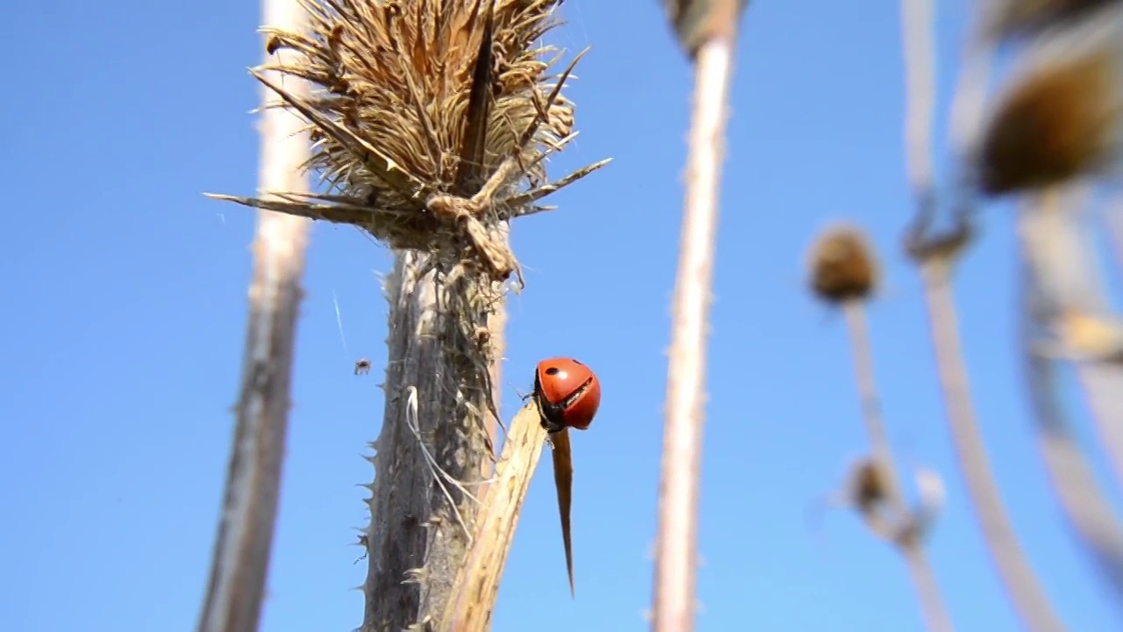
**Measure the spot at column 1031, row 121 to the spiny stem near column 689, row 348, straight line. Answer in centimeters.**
About 8.0 cm apart.

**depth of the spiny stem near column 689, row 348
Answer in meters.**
Looks like 0.343 m.

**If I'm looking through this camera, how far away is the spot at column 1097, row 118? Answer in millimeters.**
Around 308 mm.

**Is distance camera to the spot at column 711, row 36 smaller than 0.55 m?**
yes

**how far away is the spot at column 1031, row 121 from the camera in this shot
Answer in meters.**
Looks like 0.311 m.

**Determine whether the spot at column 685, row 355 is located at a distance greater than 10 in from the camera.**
yes

